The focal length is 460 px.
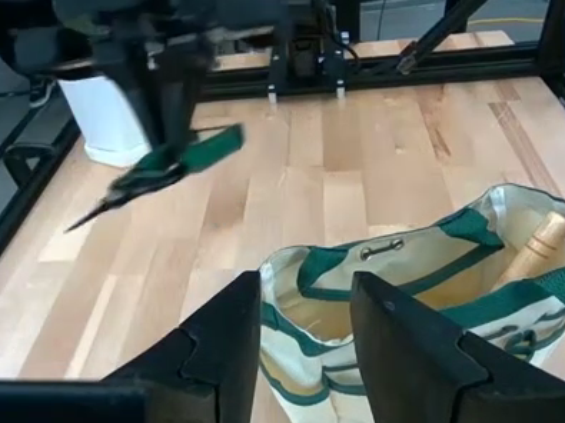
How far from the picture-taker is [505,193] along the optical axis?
12.33 inches

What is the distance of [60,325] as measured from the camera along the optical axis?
18.10 inches

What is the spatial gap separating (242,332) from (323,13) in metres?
0.665

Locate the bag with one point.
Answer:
(445, 305)

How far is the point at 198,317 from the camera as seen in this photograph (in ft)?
0.256

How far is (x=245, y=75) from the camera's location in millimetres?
796

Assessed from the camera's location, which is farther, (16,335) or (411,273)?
(16,335)

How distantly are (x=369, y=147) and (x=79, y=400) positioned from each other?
62.2 cm

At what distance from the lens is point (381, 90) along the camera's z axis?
745 millimetres

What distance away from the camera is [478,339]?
7.4cm

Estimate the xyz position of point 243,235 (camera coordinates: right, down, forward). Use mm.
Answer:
(-45, 27, 533)

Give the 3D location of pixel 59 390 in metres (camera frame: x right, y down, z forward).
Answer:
(-0.017, 0.014, 0.034)

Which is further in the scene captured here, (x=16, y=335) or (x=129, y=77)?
(x=16, y=335)

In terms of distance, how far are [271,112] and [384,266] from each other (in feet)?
1.463

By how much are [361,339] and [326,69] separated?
703mm

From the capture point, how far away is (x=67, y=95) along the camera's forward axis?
58.5 centimetres

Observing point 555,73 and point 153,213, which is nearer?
point 153,213

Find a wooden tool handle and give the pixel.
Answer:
[537, 235]

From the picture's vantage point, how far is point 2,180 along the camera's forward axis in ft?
7.424
